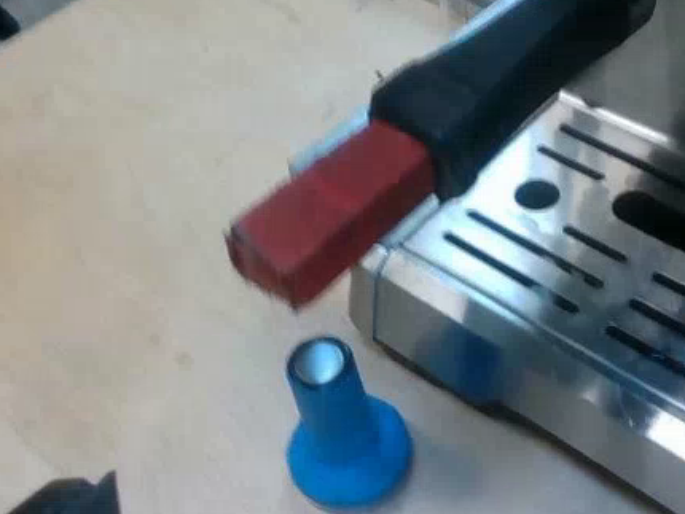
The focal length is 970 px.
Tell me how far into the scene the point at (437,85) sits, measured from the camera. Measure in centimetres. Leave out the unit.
23.3
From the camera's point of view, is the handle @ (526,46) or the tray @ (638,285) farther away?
tray
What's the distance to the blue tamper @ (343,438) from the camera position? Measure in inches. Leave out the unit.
14.4
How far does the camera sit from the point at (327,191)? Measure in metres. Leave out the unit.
0.223
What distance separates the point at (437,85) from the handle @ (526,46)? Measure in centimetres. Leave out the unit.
2.6
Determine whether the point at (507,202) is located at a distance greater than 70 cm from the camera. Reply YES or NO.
NO.
